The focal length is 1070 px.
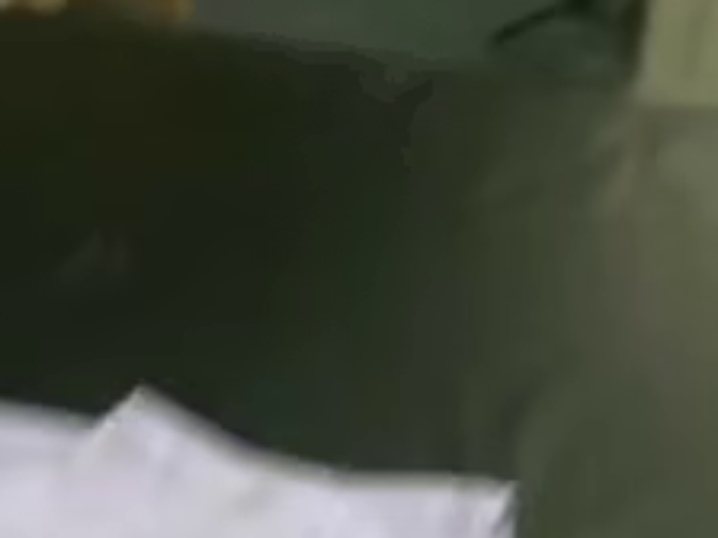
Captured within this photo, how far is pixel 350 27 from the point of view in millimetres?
2622

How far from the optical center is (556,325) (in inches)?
18.26

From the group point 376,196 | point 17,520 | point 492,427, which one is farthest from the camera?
point 376,196

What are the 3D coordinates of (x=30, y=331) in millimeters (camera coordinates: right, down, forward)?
(-143, 27, 450)

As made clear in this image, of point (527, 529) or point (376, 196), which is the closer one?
point (527, 529)

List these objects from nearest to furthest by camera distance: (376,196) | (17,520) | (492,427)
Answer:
1. (17,520)
2. (492,427)
3. (376,196)

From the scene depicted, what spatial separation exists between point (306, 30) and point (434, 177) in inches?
83.09

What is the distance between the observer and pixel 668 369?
44.2cm

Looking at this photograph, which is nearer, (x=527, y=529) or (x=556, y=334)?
(x=527, y=529)

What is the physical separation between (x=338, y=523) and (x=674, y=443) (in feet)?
0.44

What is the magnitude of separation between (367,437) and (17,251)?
0.20 meters

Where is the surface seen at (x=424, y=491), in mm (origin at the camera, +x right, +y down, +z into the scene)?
(23, 80, 381)

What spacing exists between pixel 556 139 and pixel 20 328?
30.5 cm

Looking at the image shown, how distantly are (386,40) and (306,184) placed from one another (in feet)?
6.80

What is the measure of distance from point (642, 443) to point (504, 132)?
0.785 ft

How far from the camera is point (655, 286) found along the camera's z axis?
489 mm

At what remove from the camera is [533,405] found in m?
0.42

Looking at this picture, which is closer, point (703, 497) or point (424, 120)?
point (703, 497)

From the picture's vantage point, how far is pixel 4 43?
0.68 meters

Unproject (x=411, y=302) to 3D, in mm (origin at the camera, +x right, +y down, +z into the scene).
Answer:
(22, 16, 474)

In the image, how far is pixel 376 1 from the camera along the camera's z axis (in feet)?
9.02

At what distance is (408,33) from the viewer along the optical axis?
8.529 ft

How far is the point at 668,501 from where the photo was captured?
0.38 metres
